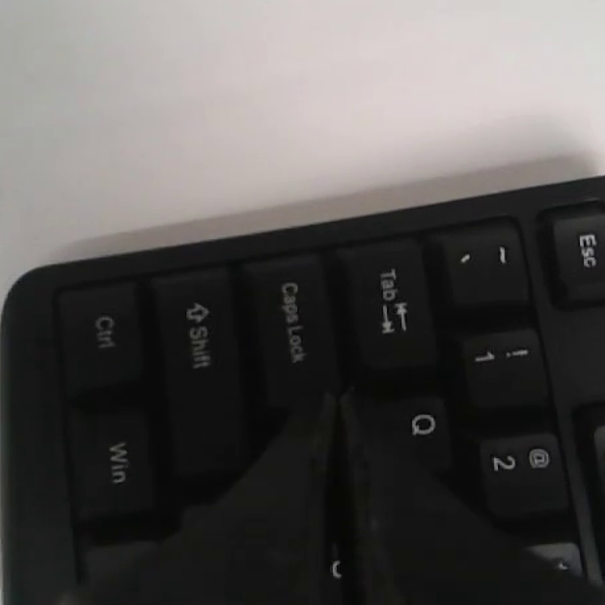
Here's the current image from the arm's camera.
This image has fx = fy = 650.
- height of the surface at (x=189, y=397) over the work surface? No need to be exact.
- roughly 18 millimetres
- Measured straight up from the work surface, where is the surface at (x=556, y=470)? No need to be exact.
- roughly 20 millimetres
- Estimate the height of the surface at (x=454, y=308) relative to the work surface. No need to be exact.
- roughly 19 millimetres
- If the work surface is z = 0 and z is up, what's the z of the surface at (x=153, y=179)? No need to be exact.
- roughly 0 millimetres
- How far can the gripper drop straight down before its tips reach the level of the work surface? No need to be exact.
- roughly 21 millimetres
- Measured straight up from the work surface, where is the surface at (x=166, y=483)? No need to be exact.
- roughly 17 millimetres
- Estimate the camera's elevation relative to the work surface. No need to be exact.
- roughly 145 millimetres
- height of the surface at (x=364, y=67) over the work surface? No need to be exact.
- roughly 0 millimetres
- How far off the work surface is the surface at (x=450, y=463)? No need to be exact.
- roughly 19 millimetres
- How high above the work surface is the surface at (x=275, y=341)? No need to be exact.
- roughly 18 millimetres
